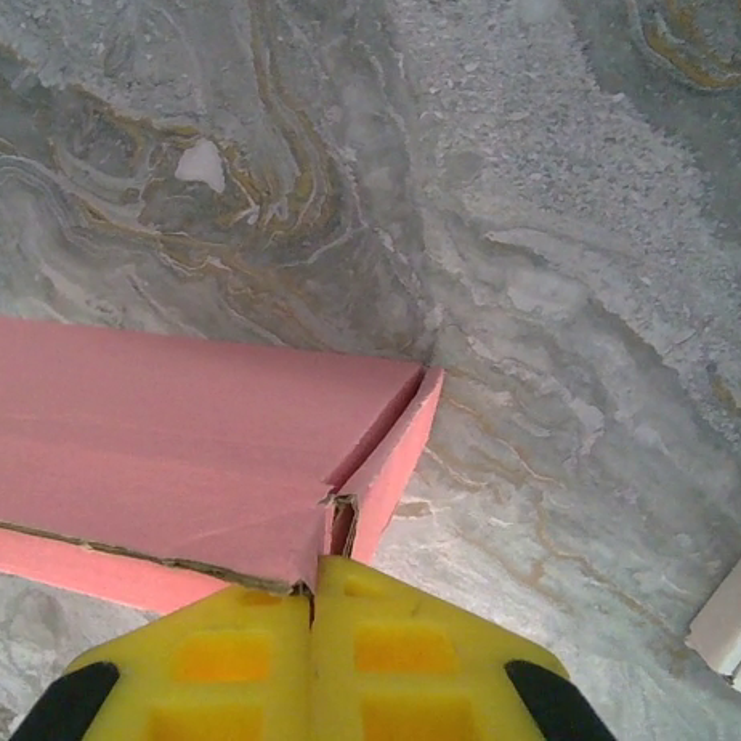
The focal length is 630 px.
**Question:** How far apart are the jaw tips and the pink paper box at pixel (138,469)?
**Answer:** Around 4.1cm, I'd say.

